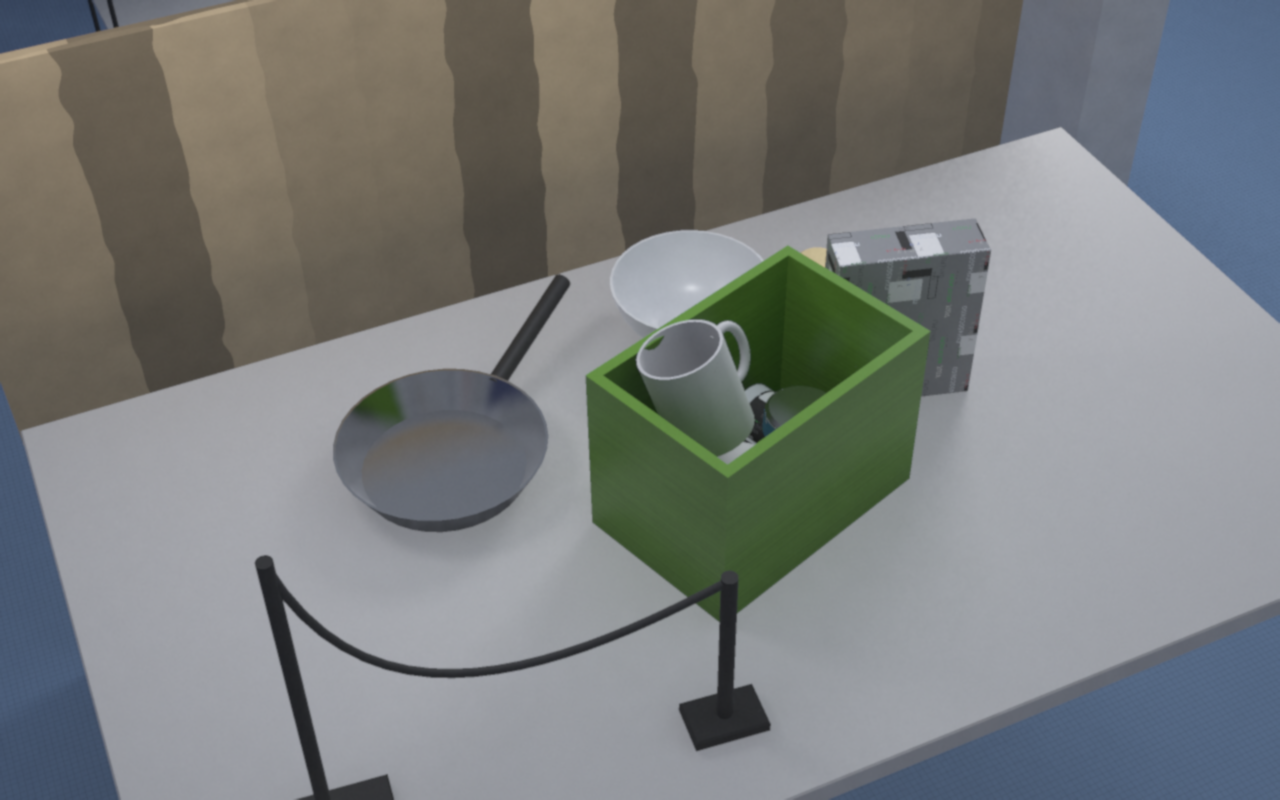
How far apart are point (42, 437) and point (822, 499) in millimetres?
907

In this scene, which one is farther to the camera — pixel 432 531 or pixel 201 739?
pixel 432 531

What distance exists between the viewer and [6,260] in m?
2.00

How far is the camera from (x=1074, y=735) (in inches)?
94.67

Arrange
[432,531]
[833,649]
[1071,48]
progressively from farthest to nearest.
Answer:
[1071,48] → [432,531] → [833,649]

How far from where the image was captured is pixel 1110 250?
219.9cm

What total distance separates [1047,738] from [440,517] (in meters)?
1.02

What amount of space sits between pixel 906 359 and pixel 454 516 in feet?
1.71

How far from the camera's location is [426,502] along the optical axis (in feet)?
6.18

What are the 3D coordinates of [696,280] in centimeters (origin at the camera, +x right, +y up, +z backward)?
(7.1, 15.0, -213.6)

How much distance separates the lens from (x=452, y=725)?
167.3 cm

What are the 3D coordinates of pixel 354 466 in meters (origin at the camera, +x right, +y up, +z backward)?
(-0.321, -0.075, -1.911)

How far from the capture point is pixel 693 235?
212.0 cm

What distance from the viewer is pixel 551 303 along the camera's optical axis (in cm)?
203.6

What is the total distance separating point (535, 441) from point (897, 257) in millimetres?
452

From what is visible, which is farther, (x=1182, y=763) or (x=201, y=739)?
(x=1182, y=763)

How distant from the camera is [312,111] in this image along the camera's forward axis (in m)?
2.04
